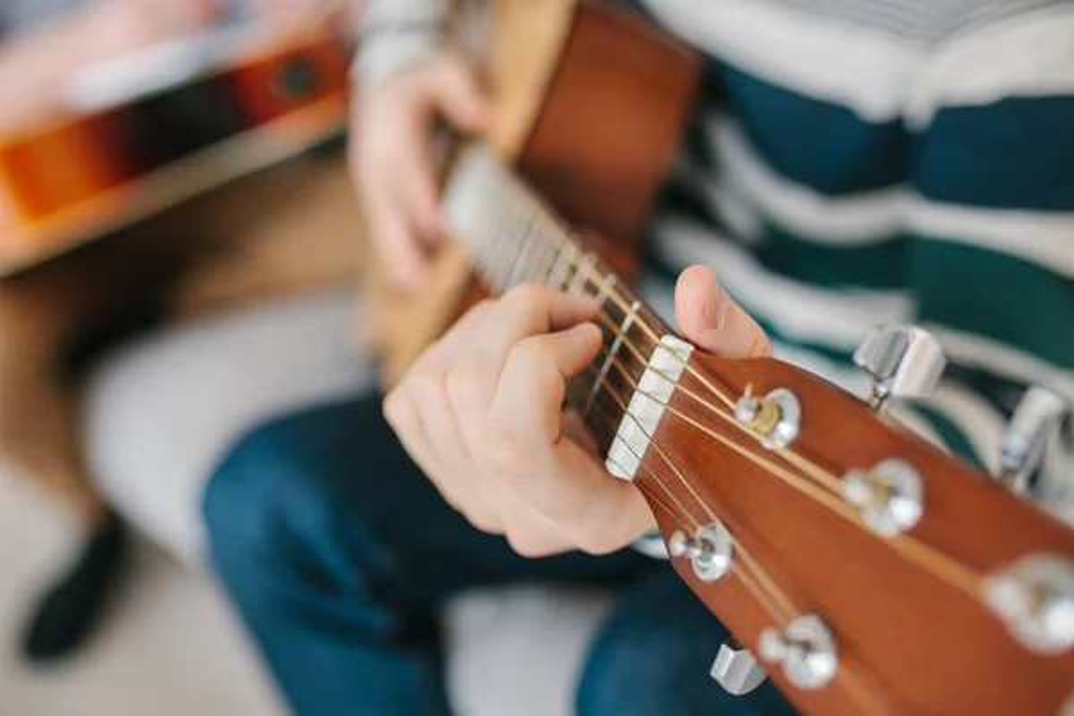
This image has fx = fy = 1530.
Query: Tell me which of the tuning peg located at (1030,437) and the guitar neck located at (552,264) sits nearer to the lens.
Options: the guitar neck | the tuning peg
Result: the tuning peg
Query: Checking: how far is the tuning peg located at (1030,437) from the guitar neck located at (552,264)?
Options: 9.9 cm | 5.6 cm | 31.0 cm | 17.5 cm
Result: 17.5 cm
